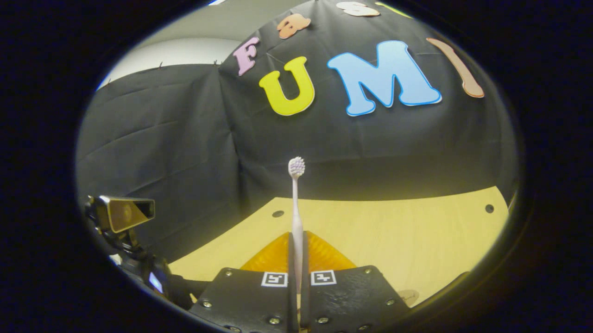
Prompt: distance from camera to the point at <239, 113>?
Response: 33.0 inches

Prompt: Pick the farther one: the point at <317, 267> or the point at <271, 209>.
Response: the point at <271, 209>

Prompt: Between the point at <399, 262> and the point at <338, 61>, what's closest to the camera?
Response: the point at <399, 262>

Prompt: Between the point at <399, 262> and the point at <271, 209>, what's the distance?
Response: 24.2 inches

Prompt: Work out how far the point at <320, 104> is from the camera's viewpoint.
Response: 21.6 inches

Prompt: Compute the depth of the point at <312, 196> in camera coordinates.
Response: 30.0 inches

